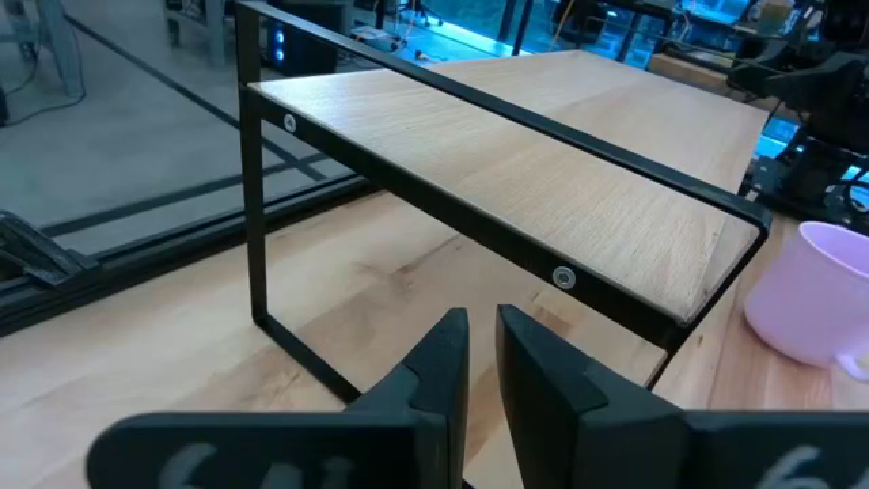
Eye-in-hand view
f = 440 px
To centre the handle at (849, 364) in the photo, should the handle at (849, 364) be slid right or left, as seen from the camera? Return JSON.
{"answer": "left"}

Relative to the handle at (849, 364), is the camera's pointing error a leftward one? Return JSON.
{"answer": "yes"}

